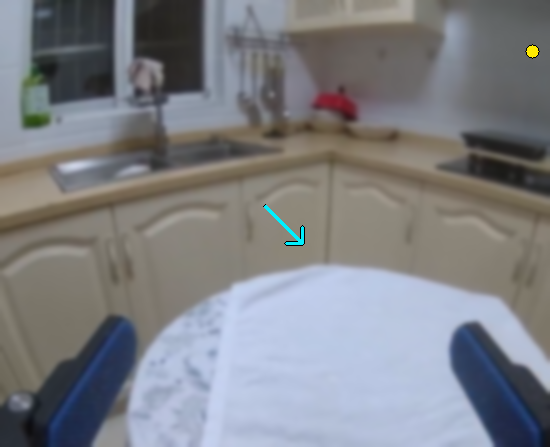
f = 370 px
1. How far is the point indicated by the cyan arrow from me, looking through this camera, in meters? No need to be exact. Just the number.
1.7
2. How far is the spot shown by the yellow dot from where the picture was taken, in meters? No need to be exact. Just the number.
1.3
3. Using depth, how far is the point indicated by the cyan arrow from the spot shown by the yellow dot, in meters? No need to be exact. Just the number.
1.3
